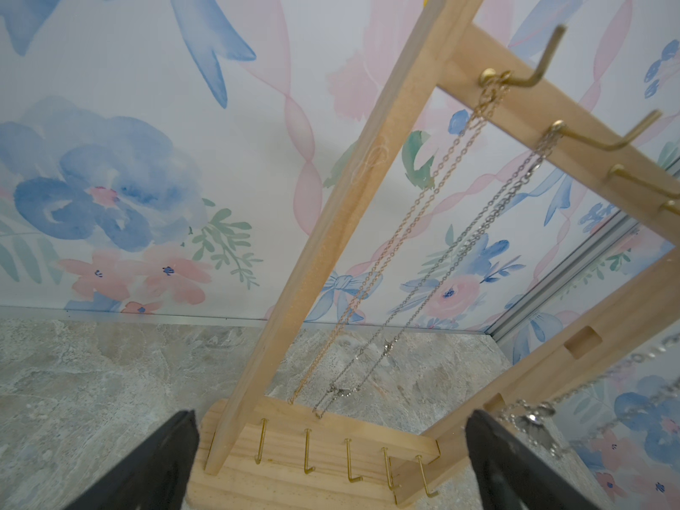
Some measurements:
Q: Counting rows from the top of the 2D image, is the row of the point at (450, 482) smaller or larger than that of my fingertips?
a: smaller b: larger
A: b
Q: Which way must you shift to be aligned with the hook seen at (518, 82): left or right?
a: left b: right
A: b
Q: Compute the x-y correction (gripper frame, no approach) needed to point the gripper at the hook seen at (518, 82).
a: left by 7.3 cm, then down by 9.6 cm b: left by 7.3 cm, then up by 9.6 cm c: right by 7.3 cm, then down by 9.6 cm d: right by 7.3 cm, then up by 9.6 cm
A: d
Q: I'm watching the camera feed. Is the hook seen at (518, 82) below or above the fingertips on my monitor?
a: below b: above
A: b
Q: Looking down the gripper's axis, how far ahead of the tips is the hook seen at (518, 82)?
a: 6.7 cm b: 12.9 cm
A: a
